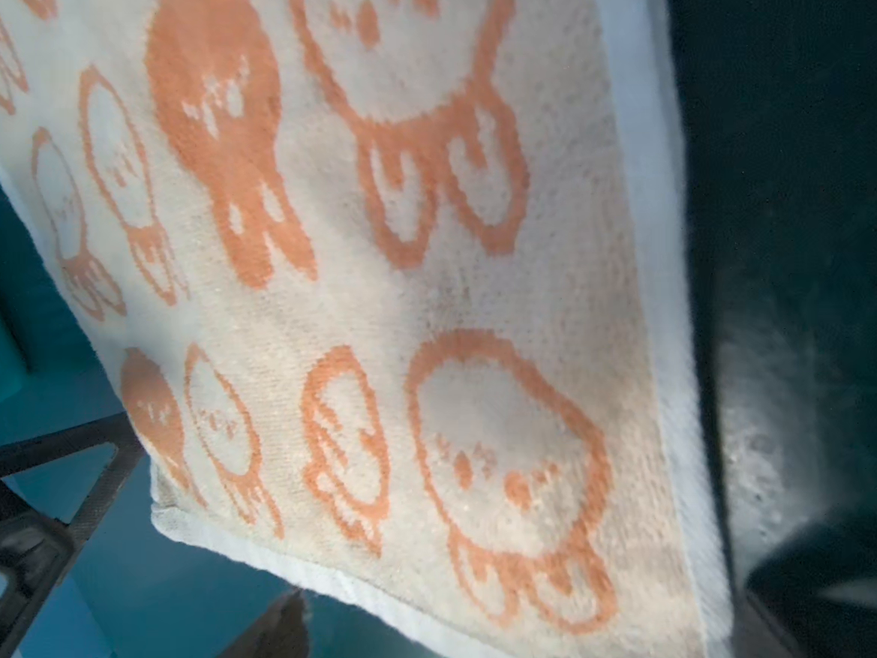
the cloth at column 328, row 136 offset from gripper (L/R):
3 centimetres to the left.
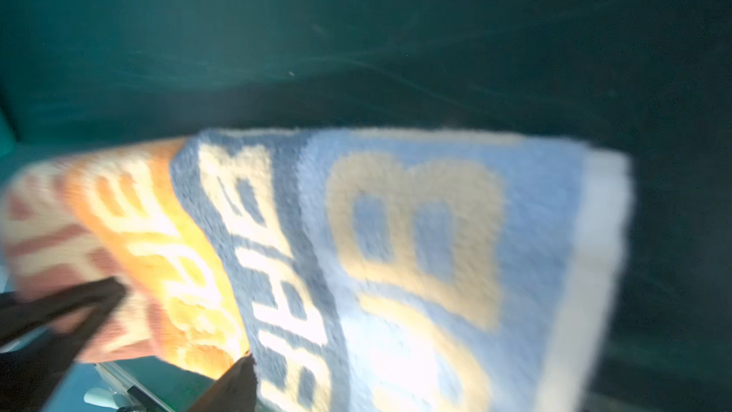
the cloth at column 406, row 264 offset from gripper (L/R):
1 centimetre to the right.
